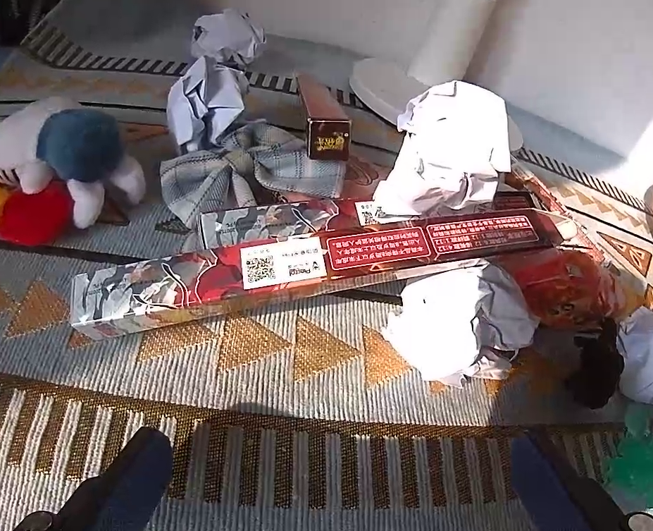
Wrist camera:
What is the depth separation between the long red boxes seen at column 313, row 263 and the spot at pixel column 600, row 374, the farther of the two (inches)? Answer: 1.5 in.
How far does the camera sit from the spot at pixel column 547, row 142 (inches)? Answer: 16.0 in.
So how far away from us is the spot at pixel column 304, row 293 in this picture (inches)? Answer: 5.1 in.
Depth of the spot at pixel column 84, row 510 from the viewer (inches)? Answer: 2.6 in.
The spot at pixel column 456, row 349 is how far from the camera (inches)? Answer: 5.4 in.
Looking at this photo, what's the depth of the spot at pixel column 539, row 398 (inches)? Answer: 6.6 in.
